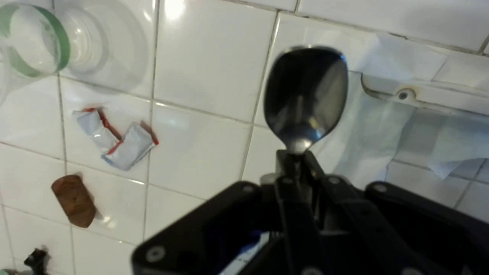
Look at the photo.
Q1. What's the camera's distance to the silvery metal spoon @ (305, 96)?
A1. It's about 154 mm away.

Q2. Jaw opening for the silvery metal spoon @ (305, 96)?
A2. The silvery metal spoon @ (305, 96): about 45 mm.

